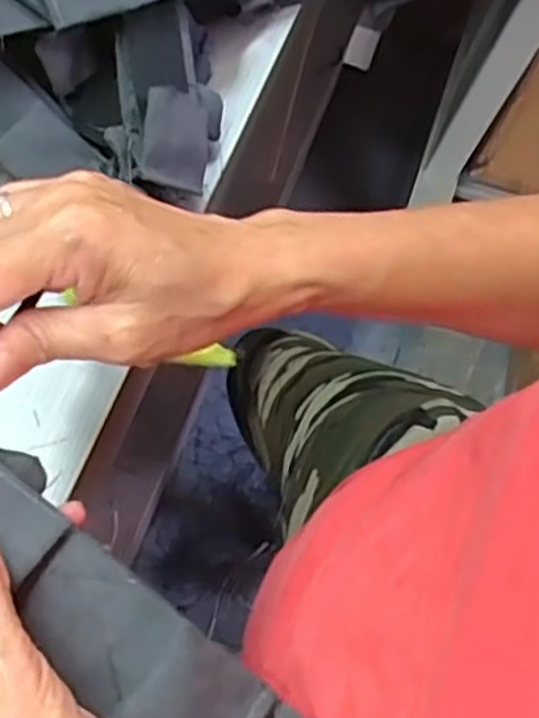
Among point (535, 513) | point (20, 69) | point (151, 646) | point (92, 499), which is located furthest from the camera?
point (92, 499)

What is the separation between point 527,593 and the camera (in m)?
0.233

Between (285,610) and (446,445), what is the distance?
0.109 meters

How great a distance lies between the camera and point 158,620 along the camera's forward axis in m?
0.281

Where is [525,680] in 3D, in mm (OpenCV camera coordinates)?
(67, 86, 219)

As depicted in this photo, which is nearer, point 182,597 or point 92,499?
point 92,499

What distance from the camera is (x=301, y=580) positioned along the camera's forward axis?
0.384 meters

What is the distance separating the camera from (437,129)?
124.0 centimetres

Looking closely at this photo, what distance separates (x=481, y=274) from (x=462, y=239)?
0.016 m

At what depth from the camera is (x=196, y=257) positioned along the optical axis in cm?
27.1

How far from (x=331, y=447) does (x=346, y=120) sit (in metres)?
0.904

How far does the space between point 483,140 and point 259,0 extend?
74.5cm

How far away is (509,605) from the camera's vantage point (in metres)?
0.236

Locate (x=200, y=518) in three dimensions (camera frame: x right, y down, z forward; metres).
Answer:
(-0.104, 0.236, 1.142)

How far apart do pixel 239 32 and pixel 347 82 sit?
32.24 inches

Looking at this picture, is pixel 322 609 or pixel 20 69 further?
pixel 20 69

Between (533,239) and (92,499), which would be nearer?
(533,239)

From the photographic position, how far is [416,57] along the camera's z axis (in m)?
1.274

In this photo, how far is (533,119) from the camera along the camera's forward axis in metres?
1.154

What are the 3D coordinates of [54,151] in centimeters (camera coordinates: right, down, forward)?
(-12.3, -11.8, 43.2)

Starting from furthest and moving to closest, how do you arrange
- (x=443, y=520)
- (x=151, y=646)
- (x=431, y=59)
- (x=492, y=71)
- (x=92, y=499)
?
(x=431, y=59) → (x=492, y=71) → (x=92, y=499) → (x=443, y=520) → (x=151, y=646)

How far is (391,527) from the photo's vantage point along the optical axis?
34.5cm

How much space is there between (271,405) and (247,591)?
1.612ft
